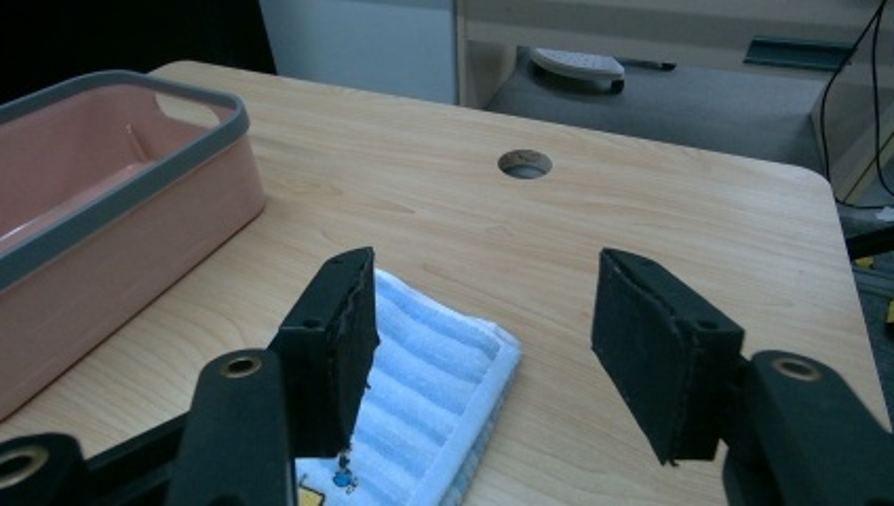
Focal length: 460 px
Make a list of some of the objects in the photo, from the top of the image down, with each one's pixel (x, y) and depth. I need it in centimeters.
pink plastic basket: [114, 186], 42.4 cm
blue folded towel: [439, 378], 24.7 cm

